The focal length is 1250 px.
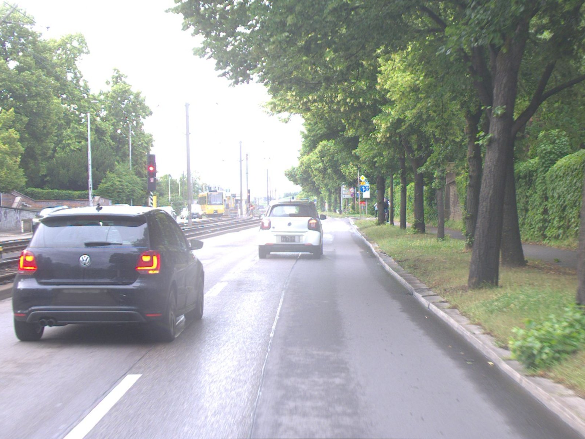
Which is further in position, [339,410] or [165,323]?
[165,323]

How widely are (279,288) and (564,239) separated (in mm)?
17765

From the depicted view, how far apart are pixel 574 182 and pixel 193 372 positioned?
25962mm

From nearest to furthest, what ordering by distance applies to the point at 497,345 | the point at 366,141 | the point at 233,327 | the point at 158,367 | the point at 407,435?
the point at 407,435, the point at 158,367, the point at 497,345, the point at 233,327, the point at 366,141

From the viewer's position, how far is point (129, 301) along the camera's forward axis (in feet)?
39.4

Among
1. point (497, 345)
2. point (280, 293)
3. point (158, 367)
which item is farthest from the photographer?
point (280, 293)

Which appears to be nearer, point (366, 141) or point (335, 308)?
point (335, 308)

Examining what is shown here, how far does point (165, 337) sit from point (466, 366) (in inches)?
115

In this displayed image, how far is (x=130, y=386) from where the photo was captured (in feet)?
33.5

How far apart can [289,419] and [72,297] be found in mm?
3855

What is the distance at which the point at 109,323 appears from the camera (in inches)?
476

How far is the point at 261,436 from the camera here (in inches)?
321

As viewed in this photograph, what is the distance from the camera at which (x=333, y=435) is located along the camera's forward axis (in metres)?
8.23

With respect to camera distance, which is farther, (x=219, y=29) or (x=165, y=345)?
(x=219, y=29)

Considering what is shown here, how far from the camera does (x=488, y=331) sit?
44.7ft

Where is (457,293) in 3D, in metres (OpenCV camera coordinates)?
(2.42, 1.07, 18.40)

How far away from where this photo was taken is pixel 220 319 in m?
15.8

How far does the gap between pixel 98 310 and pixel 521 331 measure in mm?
4284

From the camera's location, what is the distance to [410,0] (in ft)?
75.7

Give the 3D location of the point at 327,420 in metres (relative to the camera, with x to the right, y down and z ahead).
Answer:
(0.24, 1.41, 8.89)

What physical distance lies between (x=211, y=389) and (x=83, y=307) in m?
2.33

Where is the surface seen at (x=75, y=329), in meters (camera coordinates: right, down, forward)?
(-2.07, 1.05, 12.01)

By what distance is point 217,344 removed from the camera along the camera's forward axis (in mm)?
13044
